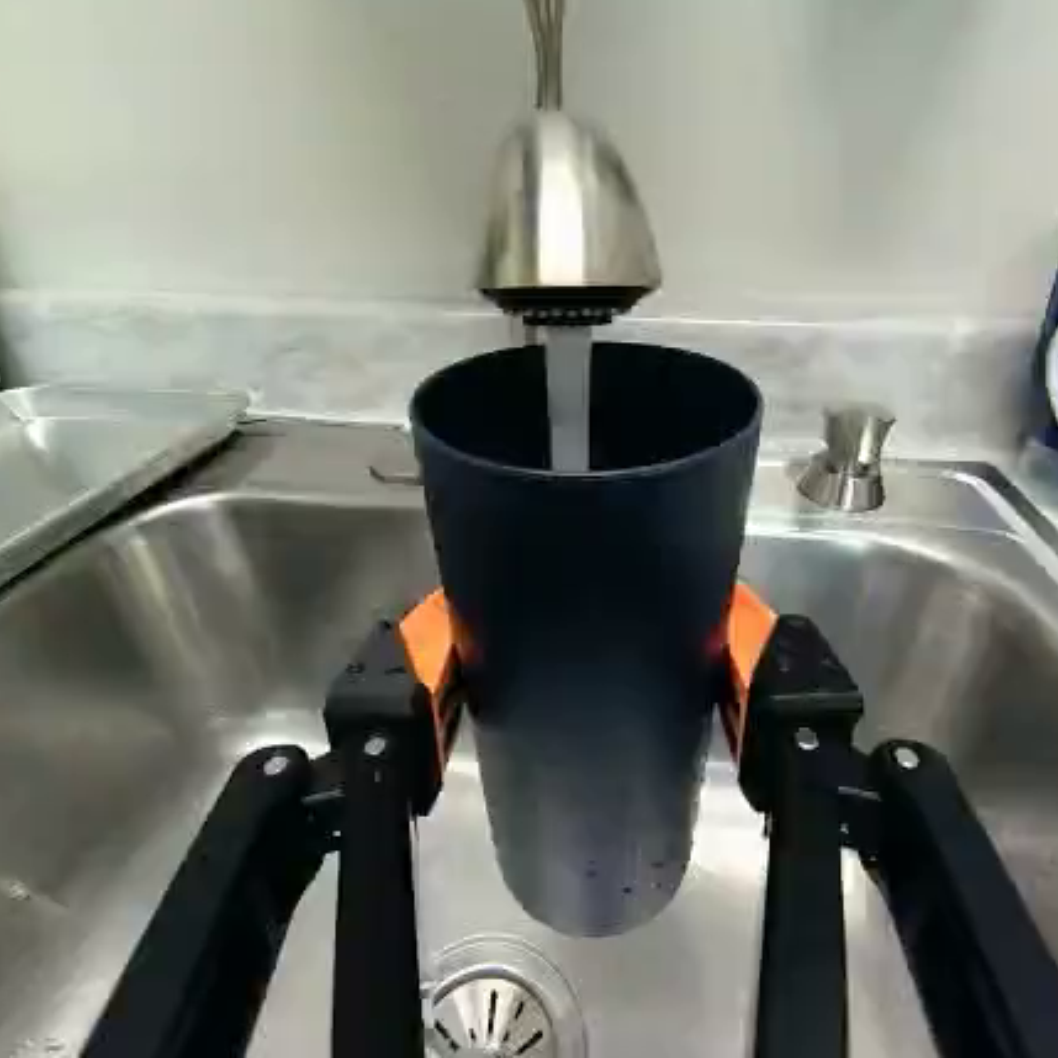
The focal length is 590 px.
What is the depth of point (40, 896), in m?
0.32
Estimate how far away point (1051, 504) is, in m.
0.38
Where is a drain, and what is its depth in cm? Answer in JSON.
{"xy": [501, 1017], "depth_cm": 33.4}
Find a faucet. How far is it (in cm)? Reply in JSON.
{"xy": [568, 213], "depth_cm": 14.9}
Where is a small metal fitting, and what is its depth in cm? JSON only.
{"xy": [849, 469], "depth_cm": 37.2}
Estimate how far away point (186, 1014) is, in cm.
8.2
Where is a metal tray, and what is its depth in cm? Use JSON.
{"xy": [6, 492], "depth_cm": 42.9}
